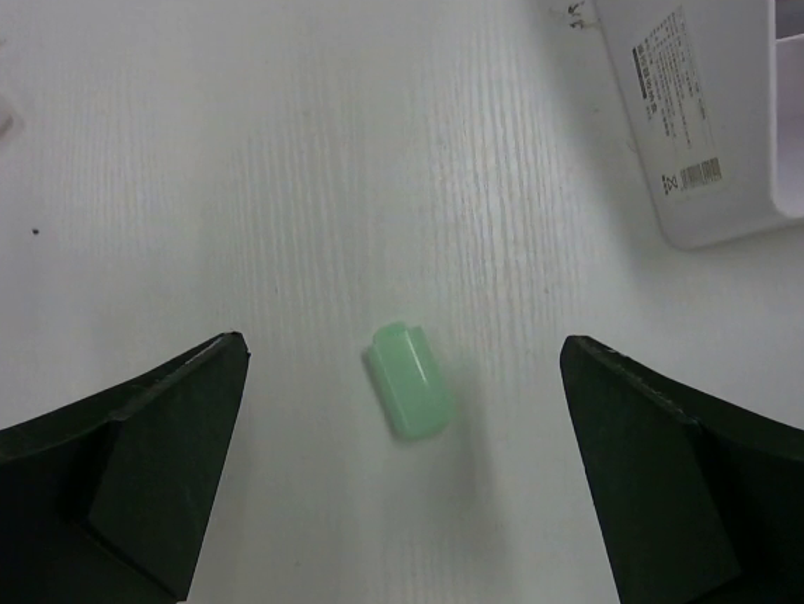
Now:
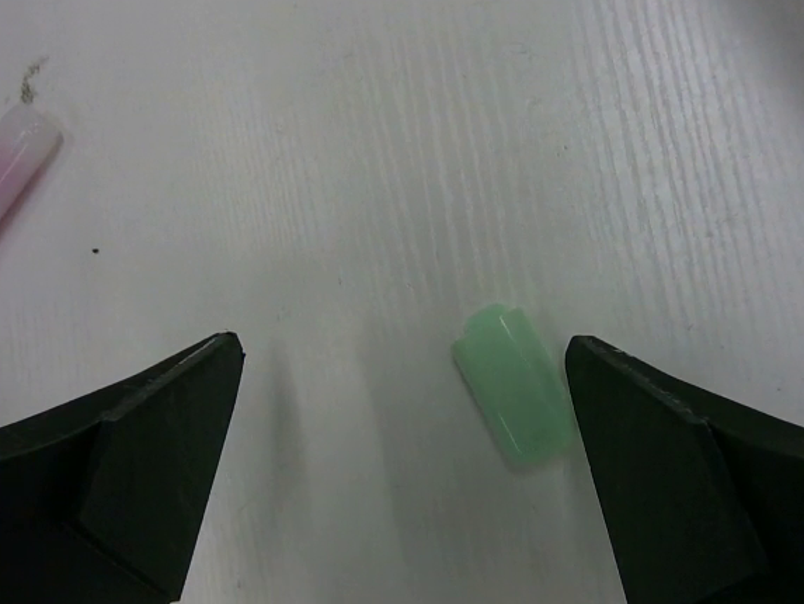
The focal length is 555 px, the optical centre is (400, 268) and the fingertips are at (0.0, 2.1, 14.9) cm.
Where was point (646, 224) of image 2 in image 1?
[508, 278]
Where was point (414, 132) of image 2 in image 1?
[352, 184]
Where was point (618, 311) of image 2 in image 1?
[483, 335]
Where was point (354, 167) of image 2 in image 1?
[299, 202]
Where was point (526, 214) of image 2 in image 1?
[428, 258]
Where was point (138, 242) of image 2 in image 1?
[85, 230]
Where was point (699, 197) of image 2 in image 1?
[543, 265]
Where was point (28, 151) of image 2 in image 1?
out of view
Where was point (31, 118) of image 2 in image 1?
out of view
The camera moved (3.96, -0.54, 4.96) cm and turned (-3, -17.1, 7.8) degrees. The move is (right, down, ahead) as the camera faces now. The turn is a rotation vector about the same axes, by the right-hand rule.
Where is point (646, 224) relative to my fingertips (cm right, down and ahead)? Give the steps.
Match in image 1: (508, 278)
Lens distortion: small
With the camera's turn undone = (508, 278) rotated by (3, 17.1, -7.8) degrees = (695, 220)
Shift in x = 695 − 646 = 49 px
Pixels from centre = 695 − 400 = 295 px
Depth = (focal length × move right − pixels from centre × move ahead) ÷ shift = (555 × 3.96 − 295 × 4.96) ÷ 49 = (2197.8 − 1463.2) ÷ 49 = 734.6 ÷ 49 = 15.0 cm
Right of the camera = (x − centre x) × depth ÷ focal length = (646 − 400) × 15.0 ÷ 555 = 6.6 cm
Down from the camera = (y − centre y) × depth ÷ focal length = (224 − 268) × 15.0 ÷ 555 = -1.2 cm
Offset = (right, down, depth) − fingertips = (6.6, -1.2, 15.0) − (0.0, 2.1, 14.9) = (6.6, -3.3, 0.1) cm
Between the fingers? no
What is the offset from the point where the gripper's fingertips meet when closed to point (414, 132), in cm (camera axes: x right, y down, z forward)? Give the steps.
Match in image 1: (352, 184)
Lens distortion: small
With the camera's turn undone = (352, 184) rotated by (3, 17.1, -7.8) degrees = (506, 148)
Shift in x = 506 − 414 = 92 px
Pixels from centre = 506 − 400 = 106 px
Depth = (focal length × move right − pixels from centre × move ahead) ÷ shift = (555 × 3.96 − 106 × 4.96) ÷ 92 = (2197.8 − 525.76) ÷ 92 = 1672.04 ÷ 92 = 18.2 cm
Right of the camera = (x − centre x) × depth ÷ focal length = (414 − 400) × 18.2 ÷ 555 = 0.5 cm
Down from the camera = (y − centre y) × depth ÷ focal length = (132 − 268) × 18.2 ÷ 555 = -4.5 cm
Offset = (right, down, depth) − fingertips = (0.5, -4.5, 18.2) − (0.0, 2.1, 14.9) = (0.5, -6.6, 3.3) cm
Between the fingers? no
